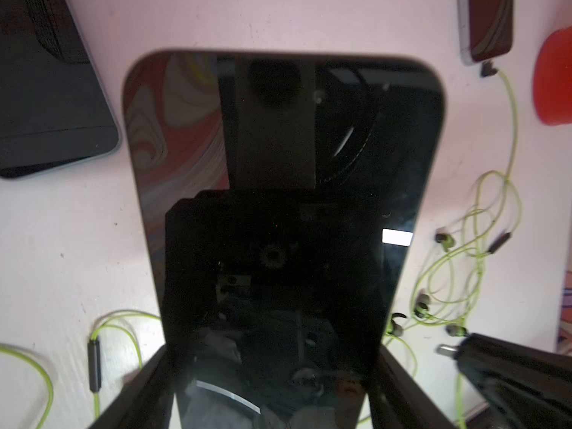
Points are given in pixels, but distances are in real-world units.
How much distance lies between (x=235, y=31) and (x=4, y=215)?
0.601 feet

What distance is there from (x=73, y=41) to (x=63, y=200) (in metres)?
0.087

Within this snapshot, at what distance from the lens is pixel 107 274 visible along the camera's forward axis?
16.5cm

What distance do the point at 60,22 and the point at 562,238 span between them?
62.7cm

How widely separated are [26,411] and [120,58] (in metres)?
0.226

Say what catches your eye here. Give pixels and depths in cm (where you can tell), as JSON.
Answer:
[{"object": "black phone", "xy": [283, 189]}, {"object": "plug", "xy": [487, 68], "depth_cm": 28.7}]

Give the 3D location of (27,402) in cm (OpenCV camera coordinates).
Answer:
(-17.3, 11.8, 15.5)

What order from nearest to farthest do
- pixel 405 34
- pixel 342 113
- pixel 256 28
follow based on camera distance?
pixel 342 113, pixel 256 28, pixel 405 34

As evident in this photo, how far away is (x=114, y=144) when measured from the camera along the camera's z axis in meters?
0.151

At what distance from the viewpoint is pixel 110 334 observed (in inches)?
6.74

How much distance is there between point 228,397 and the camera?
0.258ft

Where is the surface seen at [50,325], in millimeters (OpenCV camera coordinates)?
(-156, 69, 155)

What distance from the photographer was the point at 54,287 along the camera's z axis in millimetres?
153

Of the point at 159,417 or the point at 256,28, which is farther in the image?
the point at 256,28

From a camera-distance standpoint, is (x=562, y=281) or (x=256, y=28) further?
(x=562, y=281)

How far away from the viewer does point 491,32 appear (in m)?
0.277

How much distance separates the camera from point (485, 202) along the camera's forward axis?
0.326 metres

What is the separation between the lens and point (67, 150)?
0.465ft
